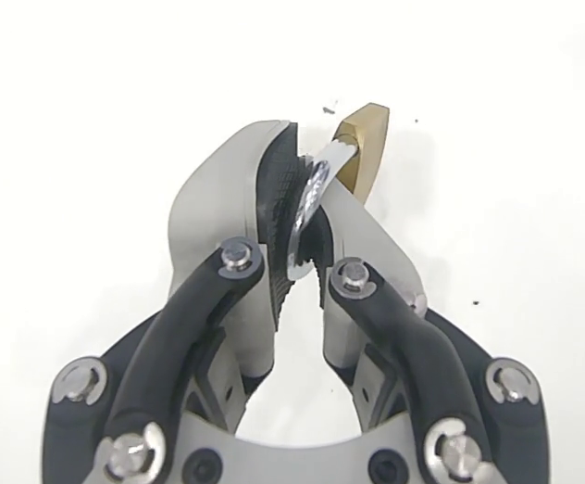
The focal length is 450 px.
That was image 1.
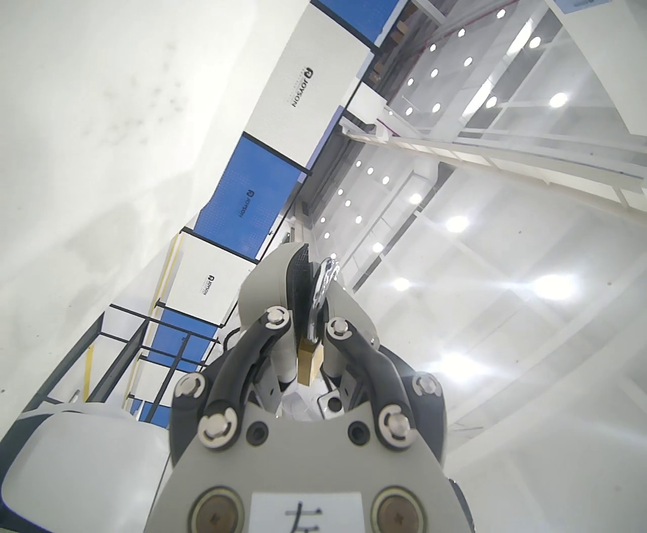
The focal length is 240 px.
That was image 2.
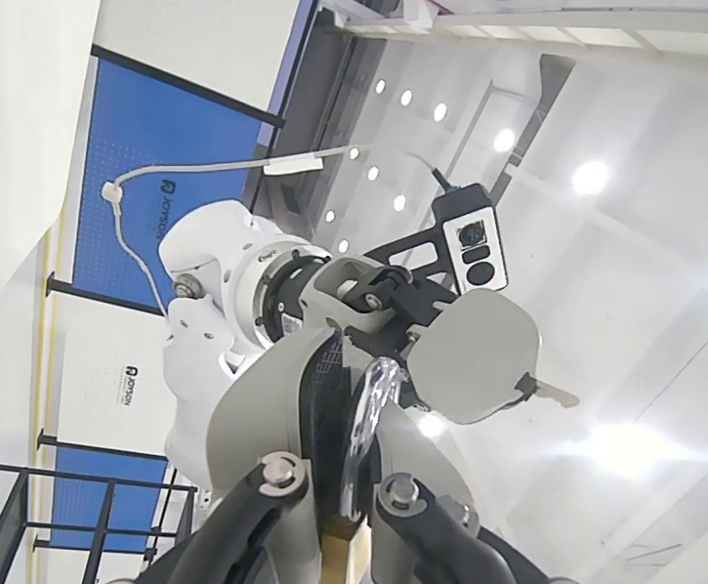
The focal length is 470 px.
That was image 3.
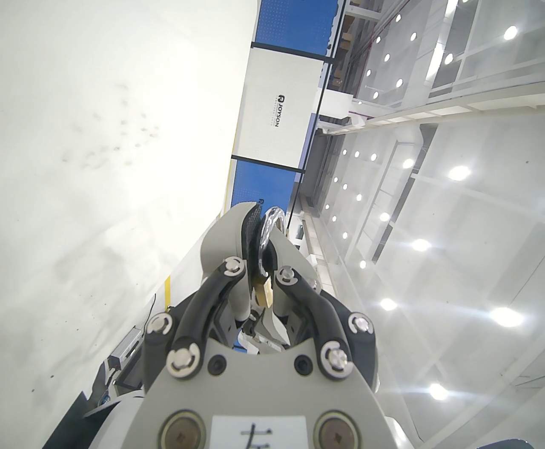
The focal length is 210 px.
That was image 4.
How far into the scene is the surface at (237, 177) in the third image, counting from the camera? About 306.4 cm
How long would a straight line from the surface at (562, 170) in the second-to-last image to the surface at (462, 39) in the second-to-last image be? About 397.9 cm
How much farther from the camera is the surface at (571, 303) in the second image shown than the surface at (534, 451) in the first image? 356.1 cm
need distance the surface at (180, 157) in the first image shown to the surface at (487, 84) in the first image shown About 12.8 cm
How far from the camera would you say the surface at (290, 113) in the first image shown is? About 17.5 cm
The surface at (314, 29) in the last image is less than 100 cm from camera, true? No
